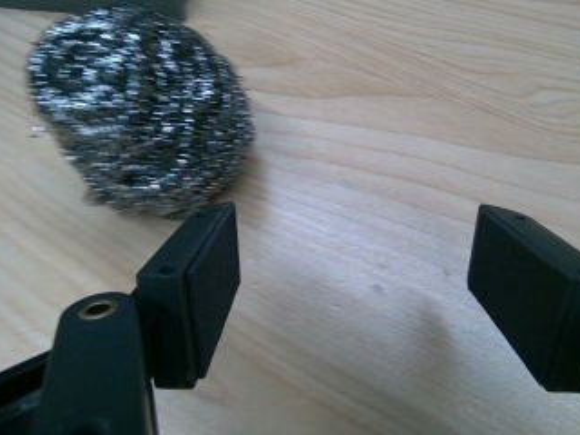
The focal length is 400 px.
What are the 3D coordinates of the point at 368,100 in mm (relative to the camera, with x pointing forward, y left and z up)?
(161, -33, 48)

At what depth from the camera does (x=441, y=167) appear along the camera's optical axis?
0.469 ft

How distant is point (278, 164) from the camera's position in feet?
0.491

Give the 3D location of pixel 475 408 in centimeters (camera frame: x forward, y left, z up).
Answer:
(10.4, -5.1, -5.3)

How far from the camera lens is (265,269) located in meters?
0.130

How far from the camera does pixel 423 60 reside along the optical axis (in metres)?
0.170

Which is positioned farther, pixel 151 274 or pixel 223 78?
pixel 223 78

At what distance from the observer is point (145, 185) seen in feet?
0.374

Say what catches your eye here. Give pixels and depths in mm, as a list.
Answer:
- scrubber (142,109): 104 mm

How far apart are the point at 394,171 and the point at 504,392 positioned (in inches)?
3.14

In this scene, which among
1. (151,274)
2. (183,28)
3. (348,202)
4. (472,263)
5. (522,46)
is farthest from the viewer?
(522,46)

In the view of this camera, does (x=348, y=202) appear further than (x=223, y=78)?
Yes

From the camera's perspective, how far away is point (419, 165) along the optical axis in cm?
14.4

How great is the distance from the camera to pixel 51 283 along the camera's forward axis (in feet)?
0.439

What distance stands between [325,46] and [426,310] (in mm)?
126

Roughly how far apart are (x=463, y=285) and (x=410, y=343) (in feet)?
0.085

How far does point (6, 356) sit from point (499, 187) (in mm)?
168

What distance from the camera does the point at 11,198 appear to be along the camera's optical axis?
152 millimetres
